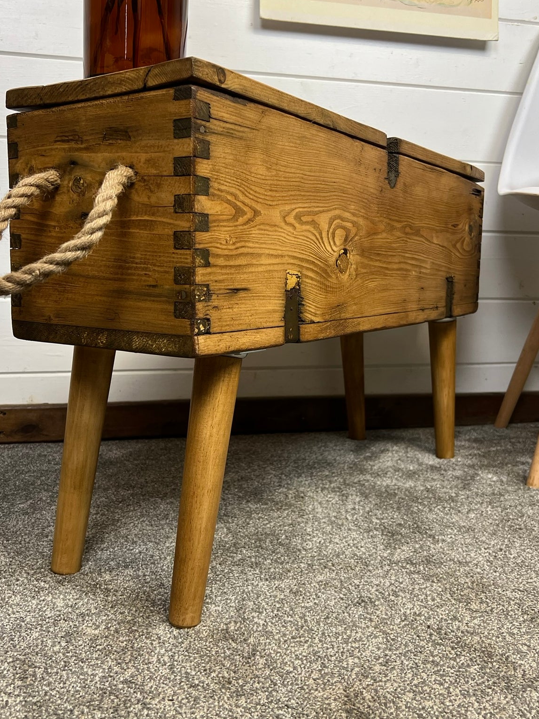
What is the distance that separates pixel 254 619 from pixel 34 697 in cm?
23

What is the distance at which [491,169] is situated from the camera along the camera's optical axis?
1.53 meters

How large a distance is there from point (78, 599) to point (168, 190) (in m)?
0.46

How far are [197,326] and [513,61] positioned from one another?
4.39ft

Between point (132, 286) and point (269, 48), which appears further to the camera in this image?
point (269, 48)

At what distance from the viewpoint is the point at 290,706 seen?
1.76ft

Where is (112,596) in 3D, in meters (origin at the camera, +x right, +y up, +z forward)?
(-0.18, -0.27, 0.71)

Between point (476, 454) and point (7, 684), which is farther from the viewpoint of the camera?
point (476, 454)

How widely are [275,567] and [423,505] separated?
1.09 feet

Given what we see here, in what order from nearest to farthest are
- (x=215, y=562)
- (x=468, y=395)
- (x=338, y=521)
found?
(x=215, y=562) → (x=338, y=521) → (x=468, y=395)

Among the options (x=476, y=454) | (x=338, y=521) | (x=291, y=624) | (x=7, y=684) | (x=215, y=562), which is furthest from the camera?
(x=476, y=454)

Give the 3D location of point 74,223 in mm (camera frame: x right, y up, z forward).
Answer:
(-210, 146, 647)

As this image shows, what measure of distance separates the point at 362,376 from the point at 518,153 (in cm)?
59

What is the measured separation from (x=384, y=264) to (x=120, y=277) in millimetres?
448

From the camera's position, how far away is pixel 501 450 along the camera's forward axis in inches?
53.0

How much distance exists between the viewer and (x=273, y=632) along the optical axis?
65cm

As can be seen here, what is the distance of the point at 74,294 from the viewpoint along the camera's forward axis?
662mm

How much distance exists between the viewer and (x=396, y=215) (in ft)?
3.11

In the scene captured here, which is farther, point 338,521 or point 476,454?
point 476,454

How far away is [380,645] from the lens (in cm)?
63

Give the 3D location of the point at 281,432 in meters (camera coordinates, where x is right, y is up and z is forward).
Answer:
(0.03, -0.17, 1.46)

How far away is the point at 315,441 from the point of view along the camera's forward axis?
139 centimetres

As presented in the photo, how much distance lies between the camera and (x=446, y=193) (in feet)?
3.65
